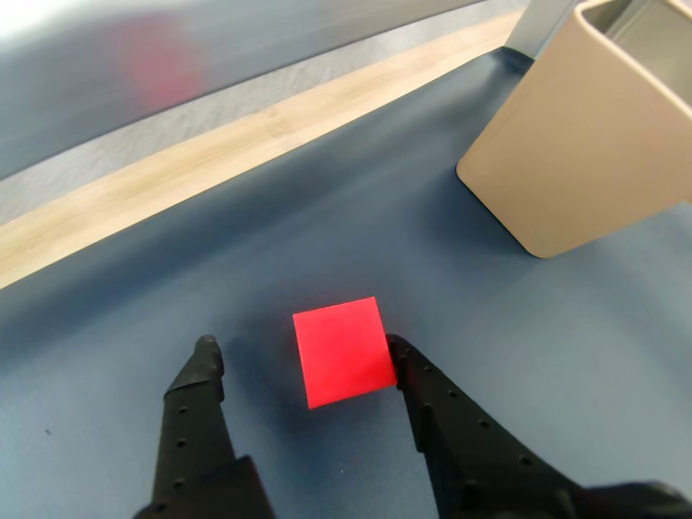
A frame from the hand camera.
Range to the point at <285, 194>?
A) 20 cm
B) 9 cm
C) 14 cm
A) 20 cm
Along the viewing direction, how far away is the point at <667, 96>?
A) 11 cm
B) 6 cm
A) 11 cm
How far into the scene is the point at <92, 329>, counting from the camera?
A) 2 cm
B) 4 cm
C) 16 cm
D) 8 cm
C) 16 cm
